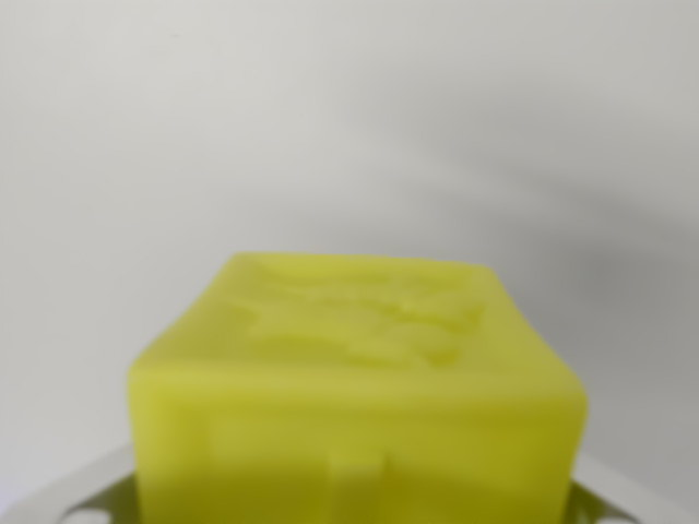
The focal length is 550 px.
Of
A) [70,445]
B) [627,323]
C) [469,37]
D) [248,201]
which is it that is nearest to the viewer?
[469,37]

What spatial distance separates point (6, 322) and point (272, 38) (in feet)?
0.79

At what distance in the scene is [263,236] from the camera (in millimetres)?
337

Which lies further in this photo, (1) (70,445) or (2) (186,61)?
(1) (70,445)

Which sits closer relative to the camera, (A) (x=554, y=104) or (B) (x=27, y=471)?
(A) (x=554, y=104)

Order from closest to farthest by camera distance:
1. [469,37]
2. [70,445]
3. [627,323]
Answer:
[469,37] < [627,323] < [70,445]

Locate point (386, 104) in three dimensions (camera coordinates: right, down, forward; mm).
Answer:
(16, -91, 315)

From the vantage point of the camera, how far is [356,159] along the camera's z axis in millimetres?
324

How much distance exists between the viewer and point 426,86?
313 mm

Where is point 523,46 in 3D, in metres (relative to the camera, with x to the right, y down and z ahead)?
(0.091, -0.120, 0.307)

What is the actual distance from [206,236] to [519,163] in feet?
0.63

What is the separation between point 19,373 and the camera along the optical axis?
361mm

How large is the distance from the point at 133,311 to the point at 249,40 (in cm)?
17.9

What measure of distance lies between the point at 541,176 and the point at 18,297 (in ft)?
1.08

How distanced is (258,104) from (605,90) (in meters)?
0.20

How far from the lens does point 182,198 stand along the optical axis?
1.083 ft

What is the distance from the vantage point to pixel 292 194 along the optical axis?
1.081 feet

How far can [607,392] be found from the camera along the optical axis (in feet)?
1.20

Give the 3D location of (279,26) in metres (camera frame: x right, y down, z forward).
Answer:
(-0.043, -0.130, 0.304)

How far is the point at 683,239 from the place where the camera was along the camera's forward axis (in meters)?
0.34

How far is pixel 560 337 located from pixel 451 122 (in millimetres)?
154

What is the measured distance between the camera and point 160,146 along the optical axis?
32.2 cm

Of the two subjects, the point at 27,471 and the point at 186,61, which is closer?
the point at 186,61
